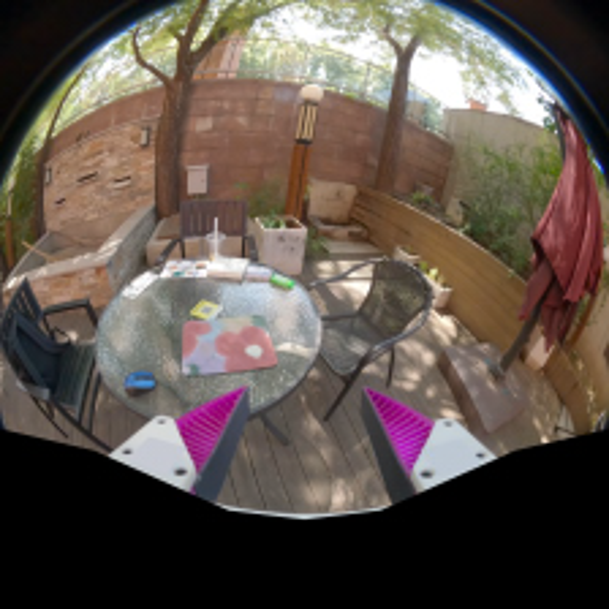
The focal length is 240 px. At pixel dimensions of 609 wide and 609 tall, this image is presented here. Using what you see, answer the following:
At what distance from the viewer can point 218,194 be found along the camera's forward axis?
128.60 inches

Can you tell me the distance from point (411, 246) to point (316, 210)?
5.769 ft

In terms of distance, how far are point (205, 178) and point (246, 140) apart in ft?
2.784

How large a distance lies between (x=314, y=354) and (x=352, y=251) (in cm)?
286.5

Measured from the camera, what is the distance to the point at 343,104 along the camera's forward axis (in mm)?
2847

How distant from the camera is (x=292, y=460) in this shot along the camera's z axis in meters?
1.003

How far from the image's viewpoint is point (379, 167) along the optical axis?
322.0 cm

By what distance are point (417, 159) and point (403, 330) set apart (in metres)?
4.467

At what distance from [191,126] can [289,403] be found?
373.4 cm

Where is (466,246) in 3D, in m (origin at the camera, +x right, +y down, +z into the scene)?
(1.739, -0.623, 2.075)

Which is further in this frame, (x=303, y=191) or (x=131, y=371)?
(x=303, y=191)

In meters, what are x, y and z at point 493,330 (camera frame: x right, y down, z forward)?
(1.939, 0.273, 1.851)

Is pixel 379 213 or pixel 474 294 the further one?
pixel 379 213

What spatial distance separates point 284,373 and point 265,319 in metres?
0.217

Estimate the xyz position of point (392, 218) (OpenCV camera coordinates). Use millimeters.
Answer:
(1257, -1215, 3092)

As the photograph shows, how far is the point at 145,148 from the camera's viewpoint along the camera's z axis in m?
2.175

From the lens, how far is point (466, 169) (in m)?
3.638

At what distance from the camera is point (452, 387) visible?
4.796 feet

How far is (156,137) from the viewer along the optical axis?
210.7 cm

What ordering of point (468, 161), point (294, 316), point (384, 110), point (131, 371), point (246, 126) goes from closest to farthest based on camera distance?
point (131, 371)
point (294, 316)
point (246, 126)
point (384, 110)
point (468, 161)

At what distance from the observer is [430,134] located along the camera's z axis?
11.466 feet

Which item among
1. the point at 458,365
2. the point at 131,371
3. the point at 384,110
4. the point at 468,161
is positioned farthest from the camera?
the point at 468,161

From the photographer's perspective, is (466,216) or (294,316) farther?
(466,216)
